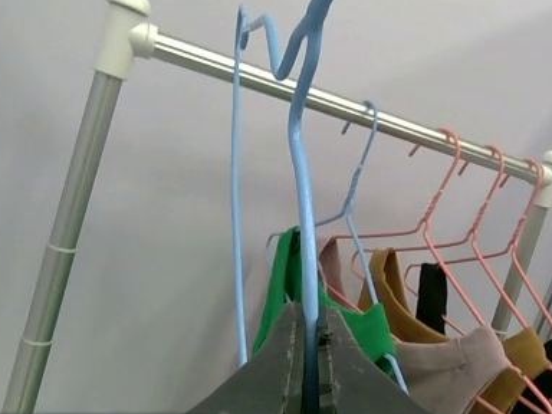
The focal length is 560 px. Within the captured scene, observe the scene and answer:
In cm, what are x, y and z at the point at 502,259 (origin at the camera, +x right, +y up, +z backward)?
(38.1, -8.8, -91.0)

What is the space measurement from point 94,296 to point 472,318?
606 mm

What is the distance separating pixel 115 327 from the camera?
69.8 cm

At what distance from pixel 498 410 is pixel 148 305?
432 mm

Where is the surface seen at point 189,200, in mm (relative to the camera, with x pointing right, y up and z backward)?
(-103, 7, -688)

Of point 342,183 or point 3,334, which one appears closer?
point 3,334

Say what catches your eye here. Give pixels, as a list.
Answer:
- blue hanger [301, 204]

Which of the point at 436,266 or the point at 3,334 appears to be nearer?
the point at 3,334

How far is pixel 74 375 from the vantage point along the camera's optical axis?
0.697m

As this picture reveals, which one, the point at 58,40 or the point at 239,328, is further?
the point at 239,328

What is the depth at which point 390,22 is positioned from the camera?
732 mm

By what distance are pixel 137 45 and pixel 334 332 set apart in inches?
14.23

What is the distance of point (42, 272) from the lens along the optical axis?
0.446 metres

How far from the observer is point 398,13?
0.734 meters

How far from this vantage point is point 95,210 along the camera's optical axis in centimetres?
65.2

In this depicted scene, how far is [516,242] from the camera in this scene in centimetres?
61.3

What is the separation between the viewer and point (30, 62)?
1.944ft

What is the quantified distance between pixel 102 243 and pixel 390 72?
1.393 feet
